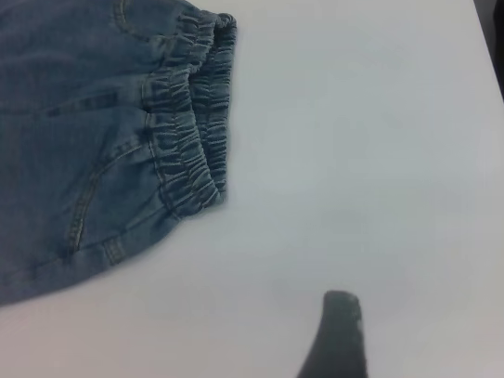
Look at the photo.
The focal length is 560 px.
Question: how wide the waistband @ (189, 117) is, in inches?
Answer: Measured across, the waistband @ (189, 117) comes to 2.8 in.

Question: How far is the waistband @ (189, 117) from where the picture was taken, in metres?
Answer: The camera is separated from the waistband @ (189, 117) by 0.497 m.

